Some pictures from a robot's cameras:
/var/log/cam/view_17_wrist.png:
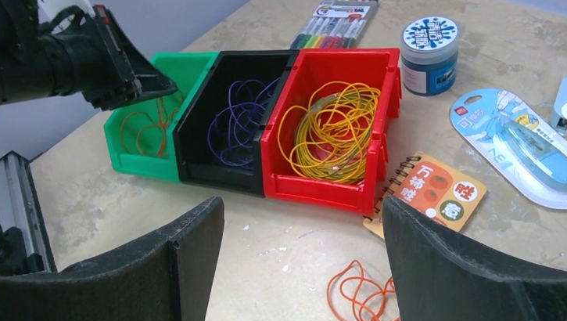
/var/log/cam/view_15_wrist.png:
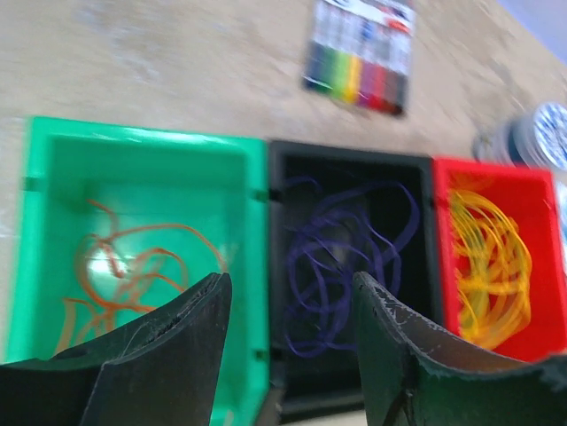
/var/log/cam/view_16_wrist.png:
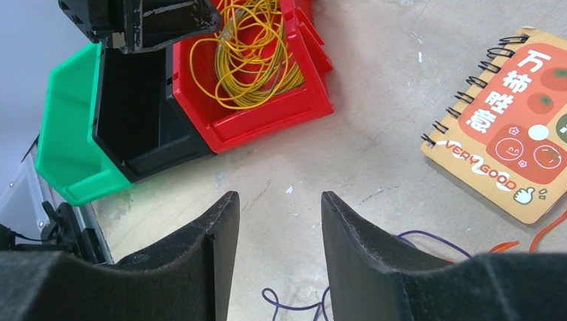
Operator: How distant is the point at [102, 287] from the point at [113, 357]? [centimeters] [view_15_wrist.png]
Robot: 21 centimeters
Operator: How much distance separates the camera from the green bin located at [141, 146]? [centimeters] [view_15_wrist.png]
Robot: 21 centimeters
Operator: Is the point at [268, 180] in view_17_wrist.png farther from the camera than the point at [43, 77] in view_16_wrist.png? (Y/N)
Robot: N
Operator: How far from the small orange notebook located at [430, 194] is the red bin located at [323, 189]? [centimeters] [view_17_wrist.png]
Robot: 11 centimeters
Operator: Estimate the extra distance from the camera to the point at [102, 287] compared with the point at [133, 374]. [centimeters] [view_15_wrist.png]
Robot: 19 centimeters
